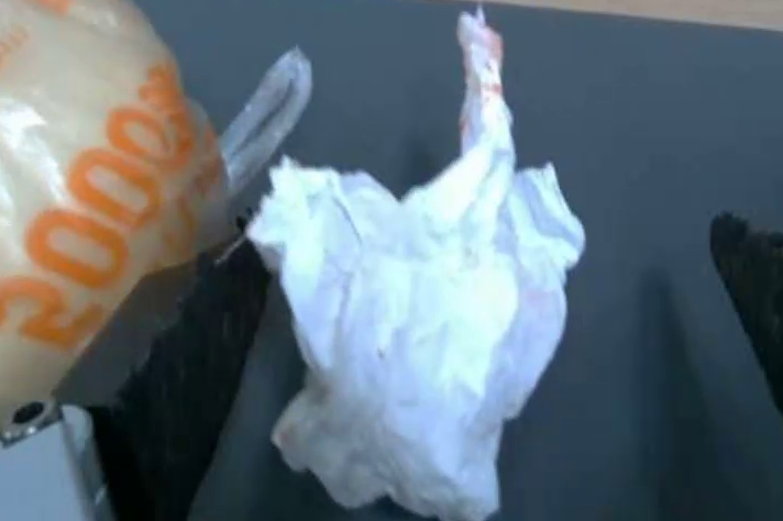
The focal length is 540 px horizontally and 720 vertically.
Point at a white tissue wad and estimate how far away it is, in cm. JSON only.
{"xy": [420, 333], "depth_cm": 9.4}
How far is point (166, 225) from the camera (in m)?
0.108
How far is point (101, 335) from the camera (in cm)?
8.2
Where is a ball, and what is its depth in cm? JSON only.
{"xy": [46, 199], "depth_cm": 9.2}
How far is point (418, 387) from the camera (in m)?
0.093
